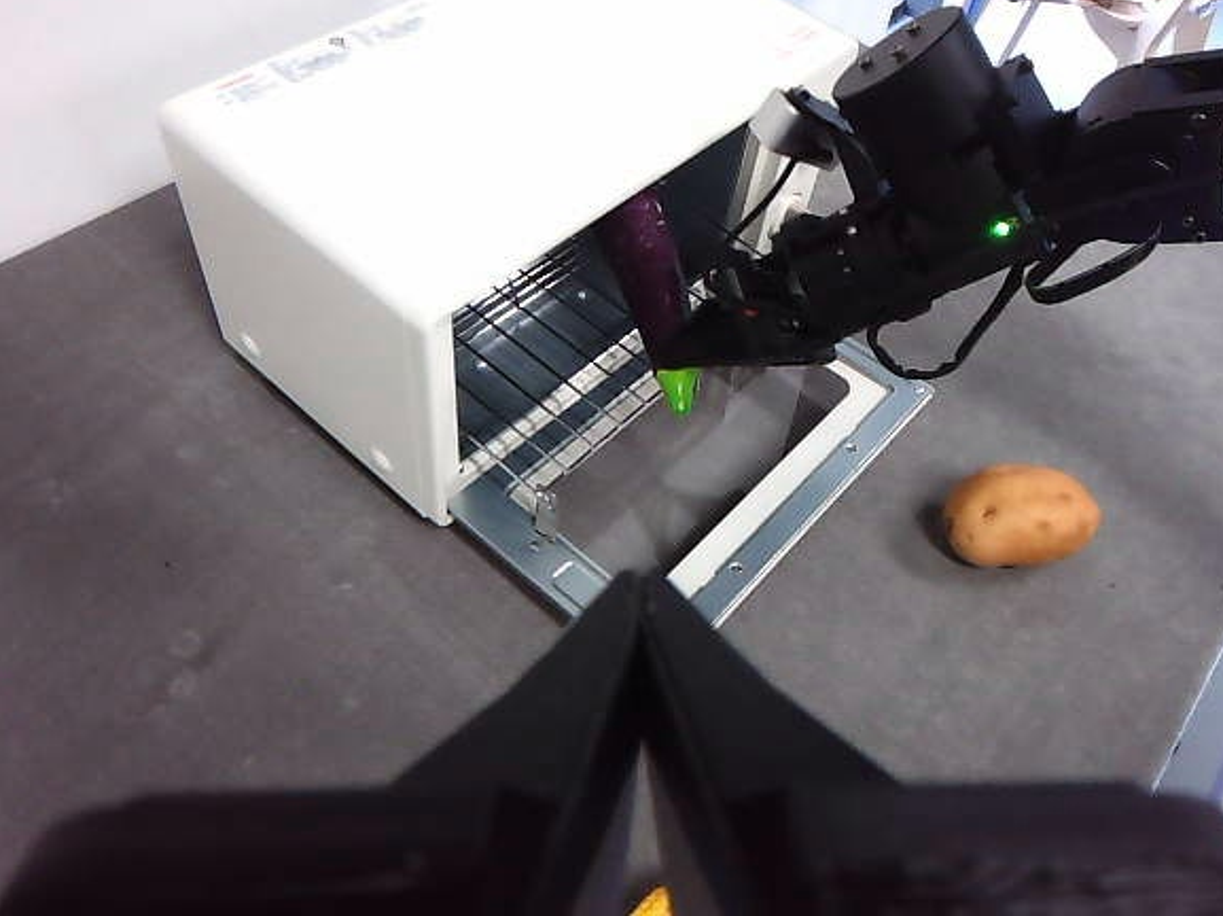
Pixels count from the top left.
deeper of the dark purple eggplant and the cream-white oven	The dark purple eggplant.
the dark purple eggplant at pixel [645, 266] distance from the cream-white oven at pixel [444, 177]	12.9 centimetres.
the brown potato width (real)	6.2 centimetres.
